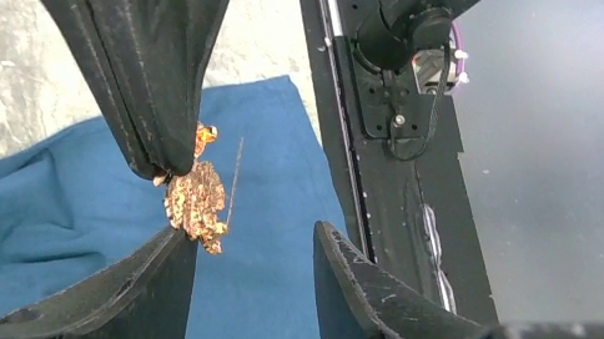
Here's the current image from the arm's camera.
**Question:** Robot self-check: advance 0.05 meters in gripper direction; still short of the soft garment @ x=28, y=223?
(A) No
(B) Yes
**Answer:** (B) Yes

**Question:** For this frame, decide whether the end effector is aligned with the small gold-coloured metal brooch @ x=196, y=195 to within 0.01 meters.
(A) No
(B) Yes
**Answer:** (A) No

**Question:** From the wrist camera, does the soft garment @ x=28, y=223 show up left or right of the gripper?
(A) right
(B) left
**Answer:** (B) left

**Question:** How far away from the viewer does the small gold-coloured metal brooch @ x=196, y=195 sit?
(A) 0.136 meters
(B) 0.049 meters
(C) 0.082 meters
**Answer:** (A) 0.136 meters

